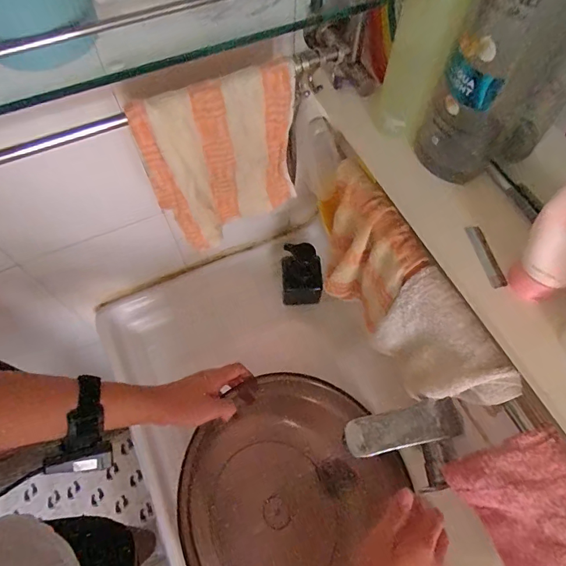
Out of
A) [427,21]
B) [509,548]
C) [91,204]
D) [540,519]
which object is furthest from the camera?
[91,204]

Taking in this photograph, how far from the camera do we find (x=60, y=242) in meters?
0.536

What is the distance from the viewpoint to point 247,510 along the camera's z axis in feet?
1.900

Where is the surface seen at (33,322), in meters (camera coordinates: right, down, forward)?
(-0.379, 0.060, 0.620)

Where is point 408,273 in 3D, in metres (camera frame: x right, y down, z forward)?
(0.126, -0.010, 0.414)

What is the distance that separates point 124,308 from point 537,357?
59.2 cm

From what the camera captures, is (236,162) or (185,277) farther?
(185,277)

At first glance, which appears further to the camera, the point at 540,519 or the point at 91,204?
the point at 91,204

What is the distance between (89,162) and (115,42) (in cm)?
20.1

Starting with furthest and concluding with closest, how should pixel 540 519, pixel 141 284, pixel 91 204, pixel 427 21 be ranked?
pixel 141 284
pixel 91 204
pixel 540 519
pixel 427 21

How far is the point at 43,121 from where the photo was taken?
0.391 metres

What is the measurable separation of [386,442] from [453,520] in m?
0.266

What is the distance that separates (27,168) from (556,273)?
483 millimetres

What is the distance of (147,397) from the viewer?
1.596 feet

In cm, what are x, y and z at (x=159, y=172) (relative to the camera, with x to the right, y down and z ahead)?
(-12.3, -11.0, 40.7)

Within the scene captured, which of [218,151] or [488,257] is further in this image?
[218,151]

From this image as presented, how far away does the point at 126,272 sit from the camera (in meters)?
0.644

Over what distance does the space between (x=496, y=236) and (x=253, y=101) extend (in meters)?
0.265

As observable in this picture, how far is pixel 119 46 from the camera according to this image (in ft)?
0.911

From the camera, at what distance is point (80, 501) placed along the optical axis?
457 millimetres

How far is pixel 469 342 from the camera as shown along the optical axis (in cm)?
37.2

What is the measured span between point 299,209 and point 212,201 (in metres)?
0.294

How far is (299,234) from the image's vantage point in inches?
29.67
